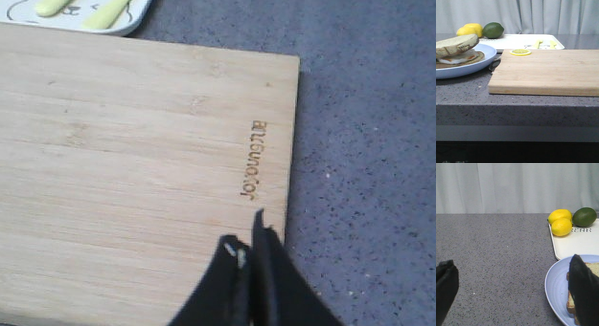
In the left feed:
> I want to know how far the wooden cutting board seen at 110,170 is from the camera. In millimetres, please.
Around 298 mm
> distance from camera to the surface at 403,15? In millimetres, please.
Around 462 mm
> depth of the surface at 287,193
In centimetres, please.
Around 29 cm
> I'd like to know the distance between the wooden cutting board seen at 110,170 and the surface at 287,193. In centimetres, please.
Around 11 cm
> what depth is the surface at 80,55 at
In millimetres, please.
Around 380 mm
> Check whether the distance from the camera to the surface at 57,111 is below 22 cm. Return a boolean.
False
